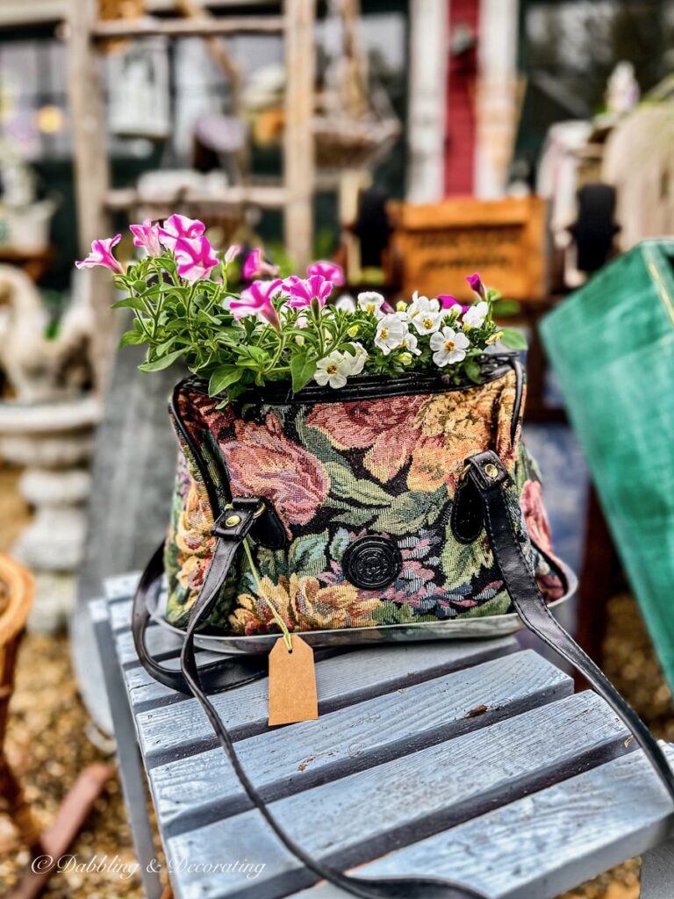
Q1. I need to know if the weathered wood slat at x=354, y=740 is closer than 2 meters to the camera.
A1. yes

Q2. What's the distance from my viewpoint to point x=23, y=597 (meters)?
A2. ~1.182 meters

Q3. Order point x=362, y=552 and point x=617, y=471 by distance to the camera: which is closest?
A3. point x=362, y=552

Q4. The kraft paper price tag at x=292, y=683 is how far from the camera (meters)?
A4. ~0.916 meters

Q5. How far off is the leather strap buckle at x=238, y=517 from whoever took this picture (meters)?
A5. ~0.932 meters

Q6. Can you tell how far point x=277, y=574 is from the camera (meters)?
A6. ~0.965 meters

